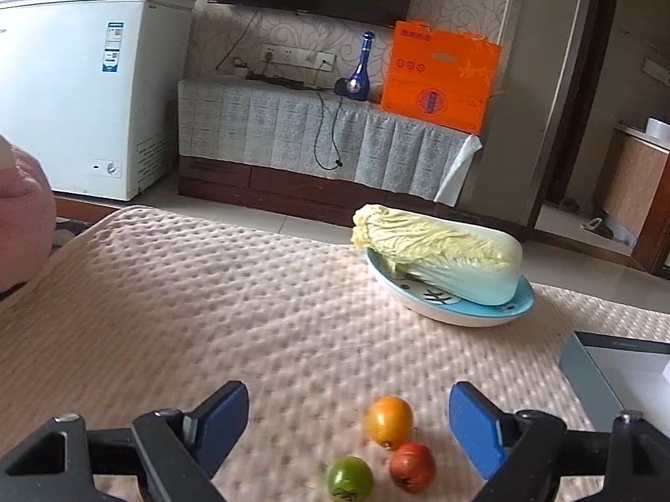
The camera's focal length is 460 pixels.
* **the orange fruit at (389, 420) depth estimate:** 12in.
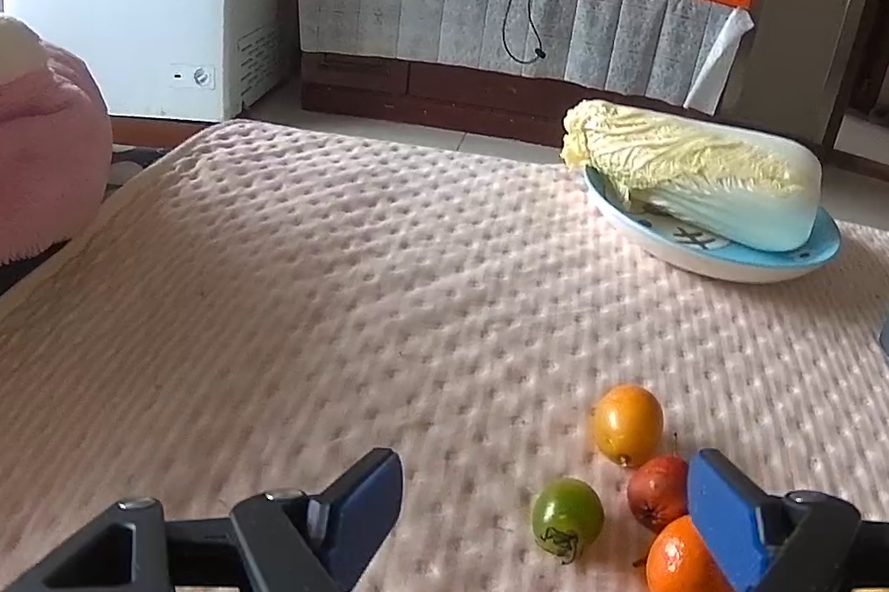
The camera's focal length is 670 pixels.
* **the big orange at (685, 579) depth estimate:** 9in.
